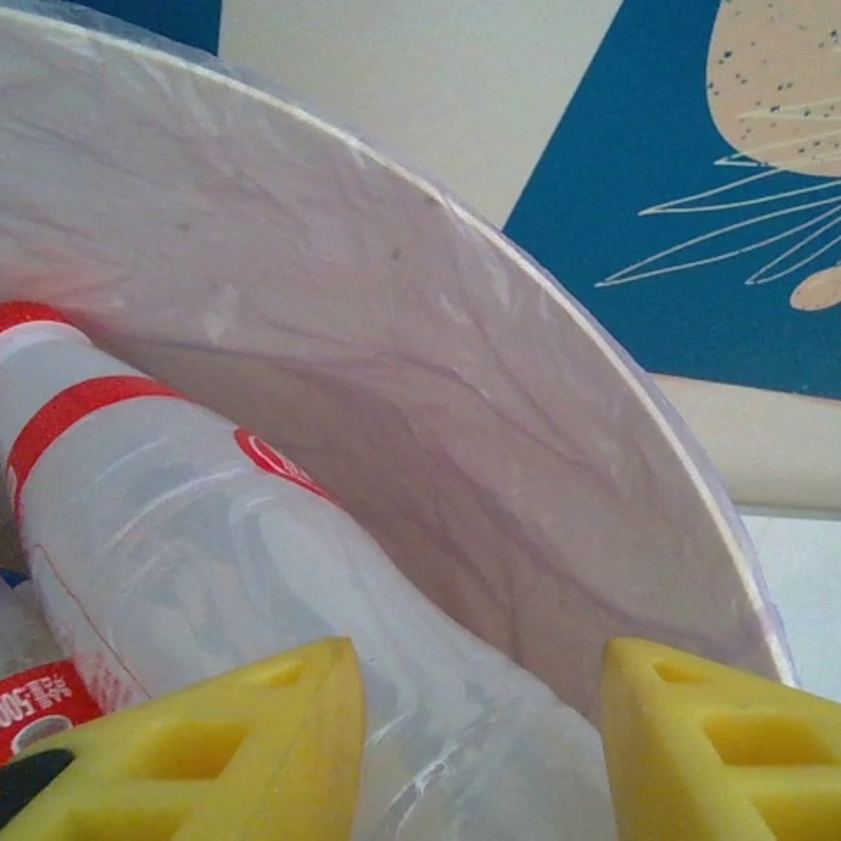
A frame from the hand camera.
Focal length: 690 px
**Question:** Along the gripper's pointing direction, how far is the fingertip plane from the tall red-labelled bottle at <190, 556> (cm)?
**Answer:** 2.7 centimetres

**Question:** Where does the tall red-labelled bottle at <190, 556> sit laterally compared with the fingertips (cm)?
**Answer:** 4.9 centimetres to the left

